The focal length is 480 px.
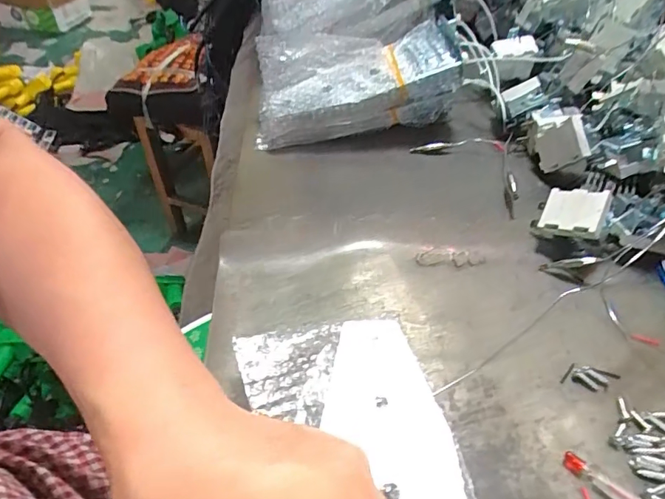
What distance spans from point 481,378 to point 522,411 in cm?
2.4

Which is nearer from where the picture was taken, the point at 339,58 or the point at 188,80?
the point at 339,58

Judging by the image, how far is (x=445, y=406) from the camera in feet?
0.804

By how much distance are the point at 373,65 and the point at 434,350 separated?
243 mm

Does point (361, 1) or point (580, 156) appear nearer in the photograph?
point (580, 156)

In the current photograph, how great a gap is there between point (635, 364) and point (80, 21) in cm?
283.9

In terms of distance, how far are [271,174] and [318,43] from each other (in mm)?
120

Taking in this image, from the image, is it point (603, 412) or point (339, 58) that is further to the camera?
point (339, 58)

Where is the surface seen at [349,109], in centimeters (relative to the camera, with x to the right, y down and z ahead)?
(1.4, -10.9, 37.4)

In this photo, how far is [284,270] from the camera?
0.985ft

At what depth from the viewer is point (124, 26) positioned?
224.4 centimetres

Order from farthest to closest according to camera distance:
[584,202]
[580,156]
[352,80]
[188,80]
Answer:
[188,80]
[352,80]
[580,156]
[584,202]

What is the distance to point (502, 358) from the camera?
0.861 ft

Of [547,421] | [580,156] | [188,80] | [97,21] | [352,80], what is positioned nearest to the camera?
[547,421]

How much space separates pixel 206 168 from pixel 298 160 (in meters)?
1.118

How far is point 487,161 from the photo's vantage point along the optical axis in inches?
14.98

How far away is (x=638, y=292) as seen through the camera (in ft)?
0.957

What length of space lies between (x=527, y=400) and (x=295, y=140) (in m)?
0.255

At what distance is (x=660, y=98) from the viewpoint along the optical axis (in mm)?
306

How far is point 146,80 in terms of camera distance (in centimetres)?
106.5

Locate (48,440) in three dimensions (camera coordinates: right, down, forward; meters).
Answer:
(-0.208, 0.140, 0.351)

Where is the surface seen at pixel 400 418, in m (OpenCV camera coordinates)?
(0.031, 0.078, 0.222)

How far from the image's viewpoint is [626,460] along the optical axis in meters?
0.224
